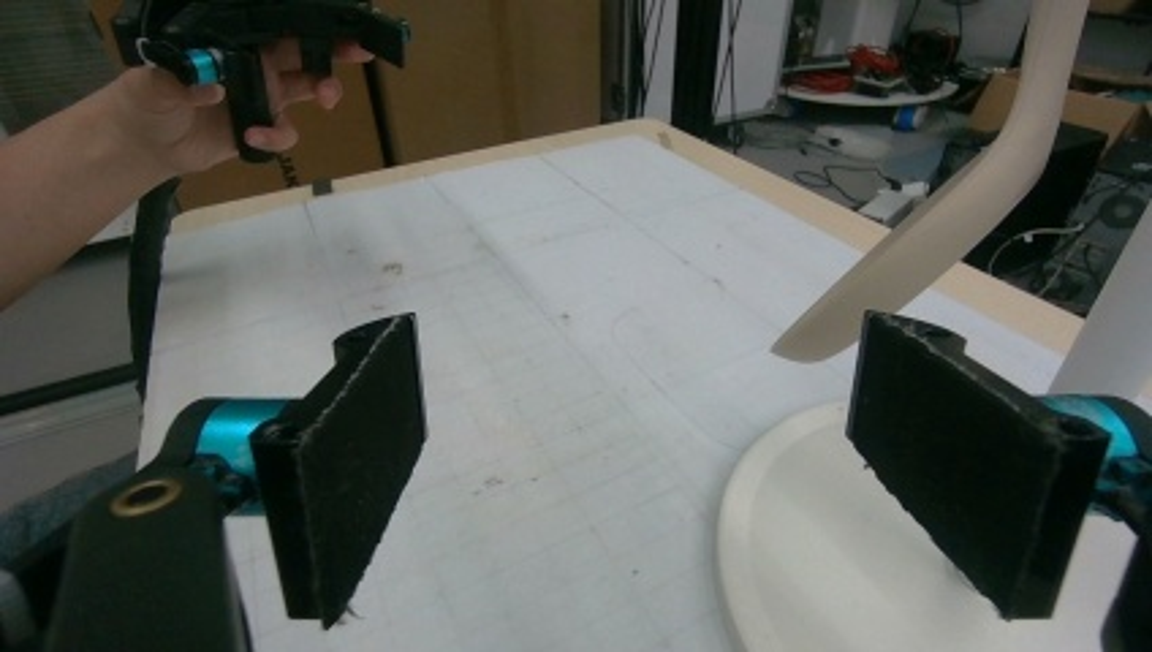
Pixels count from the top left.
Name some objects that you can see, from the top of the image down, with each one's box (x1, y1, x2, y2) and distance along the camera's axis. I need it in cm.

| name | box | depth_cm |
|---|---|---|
| cardboard box | [90, 0, 386, 209] | 182.9 |
| cardboard box | [378, 0, 600, 163] | 195.9 |
| red cable | [848, 46, 902, 79] | 309.5 |
| red cable | [788, 71, 853, 92] | 310.8 |
| cardboard box | [967, 73, 1149, 149] | 209.3 |

